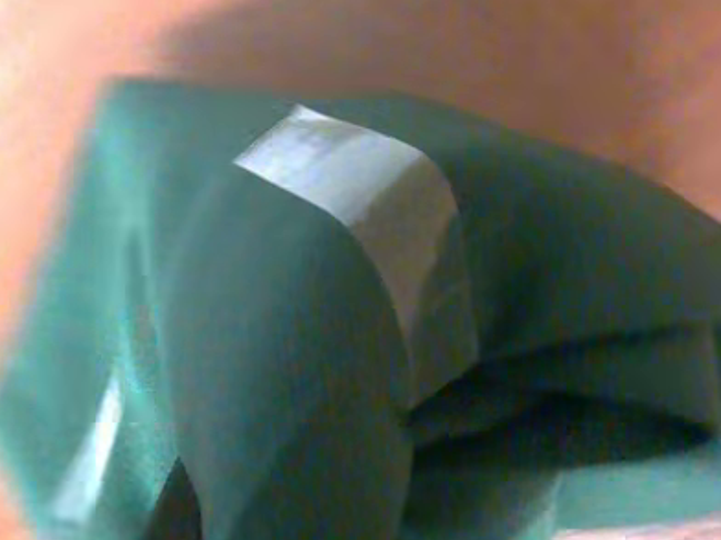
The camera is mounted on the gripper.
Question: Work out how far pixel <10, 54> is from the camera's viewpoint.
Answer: 23.7 cm

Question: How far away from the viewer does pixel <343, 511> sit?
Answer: 7.0 cm

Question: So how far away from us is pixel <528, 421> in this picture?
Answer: 14.3 cm

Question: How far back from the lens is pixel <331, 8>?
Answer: 18.7 cm

